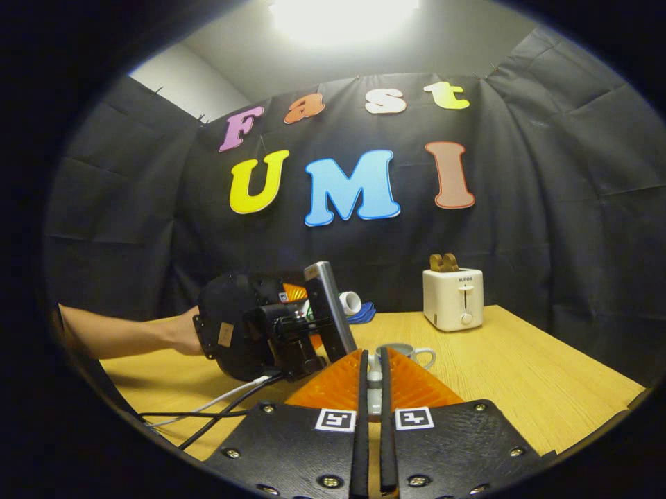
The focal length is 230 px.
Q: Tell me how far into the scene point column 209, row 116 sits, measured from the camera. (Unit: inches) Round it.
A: 43 inches.
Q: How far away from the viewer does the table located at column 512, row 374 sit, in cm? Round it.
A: Its depth is about 19 centimetres.
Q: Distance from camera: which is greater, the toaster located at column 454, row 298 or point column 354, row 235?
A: Point column 354, row 235, by depth.
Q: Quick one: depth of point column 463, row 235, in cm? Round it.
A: It's 66 centimetres away.
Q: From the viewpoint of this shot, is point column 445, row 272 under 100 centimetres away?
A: yes
